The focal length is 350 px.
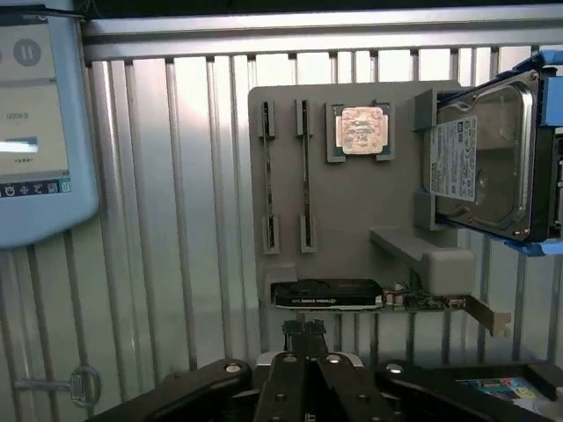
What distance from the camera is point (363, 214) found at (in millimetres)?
349

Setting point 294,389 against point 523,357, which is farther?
point 523,357

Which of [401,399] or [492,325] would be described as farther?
[492,325]

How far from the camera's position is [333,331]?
374 mm

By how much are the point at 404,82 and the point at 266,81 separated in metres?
0.13

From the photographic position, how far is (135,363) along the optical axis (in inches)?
14.76

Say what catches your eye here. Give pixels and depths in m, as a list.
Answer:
- CPU (360, 129): 0.325 m
- silver-labelled hard drive (479, 168): 0.243 m
- teach pendant (36, 122): 0.310 m
- dark expansion card (331, 295): 0.286 m
- grey parts holder (353, 212): 0.348 m
- ribbed metal table (176, 265): 0.360 m

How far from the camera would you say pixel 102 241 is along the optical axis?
1.172 feet

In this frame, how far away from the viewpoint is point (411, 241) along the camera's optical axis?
294 millimetres

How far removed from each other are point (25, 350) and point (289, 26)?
43.8cm

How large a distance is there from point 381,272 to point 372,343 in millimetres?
84

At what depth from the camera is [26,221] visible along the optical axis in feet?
1.03

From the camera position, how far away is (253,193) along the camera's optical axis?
349 millimetres

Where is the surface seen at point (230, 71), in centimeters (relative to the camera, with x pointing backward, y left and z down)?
(-34.0, 4.9, -14.2)

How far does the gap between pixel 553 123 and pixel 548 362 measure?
314 mm

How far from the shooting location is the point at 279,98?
33.5 cm

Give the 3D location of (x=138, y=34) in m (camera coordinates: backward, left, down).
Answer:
(-0.331, 0.137, -0.175)

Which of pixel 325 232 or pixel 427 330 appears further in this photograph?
pixel 427 330
